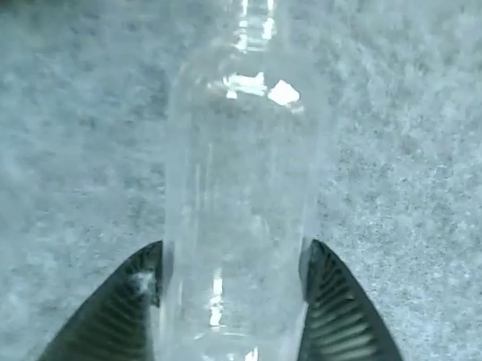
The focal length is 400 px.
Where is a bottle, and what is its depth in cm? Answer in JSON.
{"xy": [247, 116], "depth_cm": 15.1}
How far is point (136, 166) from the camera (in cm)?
16.3
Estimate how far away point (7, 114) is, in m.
0.152
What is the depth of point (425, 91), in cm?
17.3
